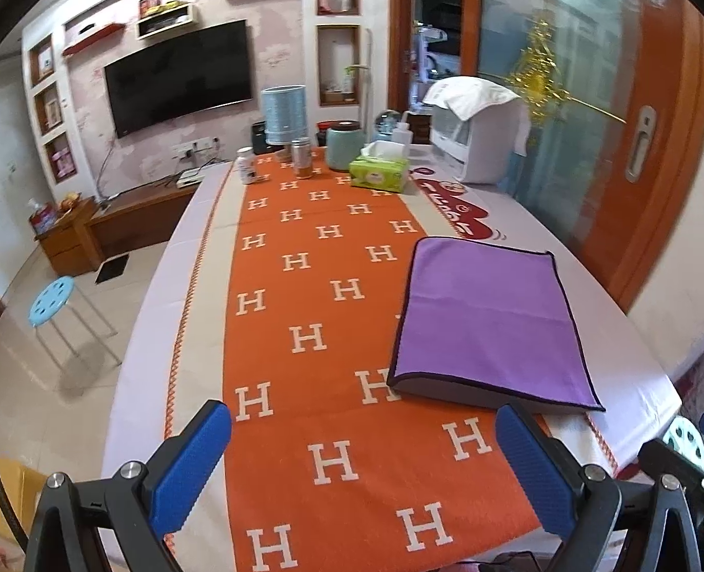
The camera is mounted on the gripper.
viewer distance to the green tissue box at x=379, y=174 = 72.9 centimeters
3D distance between the white appliance at x=480, y=137 and the green tissue box at x=379, y=174 = 28.8 centimeters
pixel x=252, y=171 observed depth = 80.9 centimeters
depth reading for pixel x=424, y=109 = 166.8 centimeters
the purple towel at x=490, y=321/the blue bin at x=284, y=116 closer to camera = the purple towel
the white appliance at x=480, y=137 camera depth = 70.0 centimeters
larger camera distance pixel x=464, y=244 or pixel x=297, y=364 = pixel x=464, y=244
pixel x=496, y=400 depth value = 31.2 centimeters
